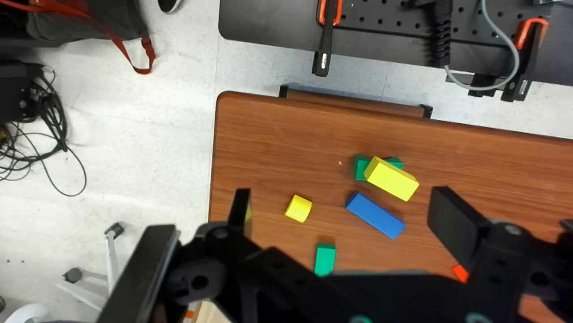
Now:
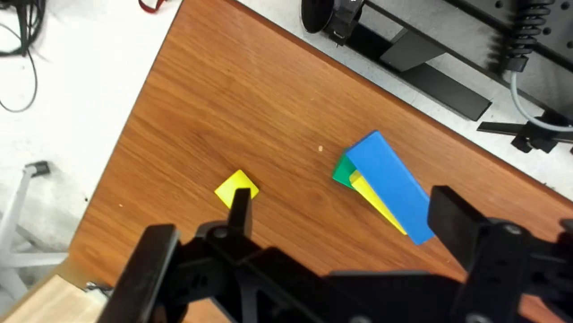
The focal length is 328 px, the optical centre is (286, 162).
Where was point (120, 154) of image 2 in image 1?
[215, 214]
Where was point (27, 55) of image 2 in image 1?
[67, 148]
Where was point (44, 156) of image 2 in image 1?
[114, 219]
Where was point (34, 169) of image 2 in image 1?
[113, 233]
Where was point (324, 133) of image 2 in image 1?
[339, 152]
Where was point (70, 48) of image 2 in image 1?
[95, 128]
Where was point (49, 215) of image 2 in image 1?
hidden
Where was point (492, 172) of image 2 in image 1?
[453, 135]
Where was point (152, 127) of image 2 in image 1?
[229, 191]
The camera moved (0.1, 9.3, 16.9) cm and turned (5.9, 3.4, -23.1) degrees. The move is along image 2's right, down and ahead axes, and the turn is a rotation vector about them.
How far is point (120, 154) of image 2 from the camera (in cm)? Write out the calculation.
In image 1: (215, 214)
Lens distortion: small
Without the rotation = (215, 214) rotated by (-5.9, -3.4, 23.1) degrees = (171, 212)
Shift in y = 212 − 154 = 58 px
Pixels from centre = 212 − 162 = 50 px
Depth = (focal length × move down − pixels from centre × move ahead) / shift = (328 × 9.3 − 50 × 16.9) / 58 = (3050.4 − 845) / 58 = 2205.4 / 58 = 38.0 cm
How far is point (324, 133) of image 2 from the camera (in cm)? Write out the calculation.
In image 1: (339, 152)
Lens distortion: small
Without the rotation = (339, 152) rotated by (-5.9, -3.4, 23.1) degrees = (313, 203)
Shift in y = 203 − 133 = 70 px
Pixels from centre = 203 − 162 = 41 px
Depth = (focal length × move down − pixels from centre × move ahead) / shift = (328 × 9.3 − 41 × 16.9) / 70 = (3050.4 − 692.9) / 70 = 2357.5 / 70 = 33.7 cm
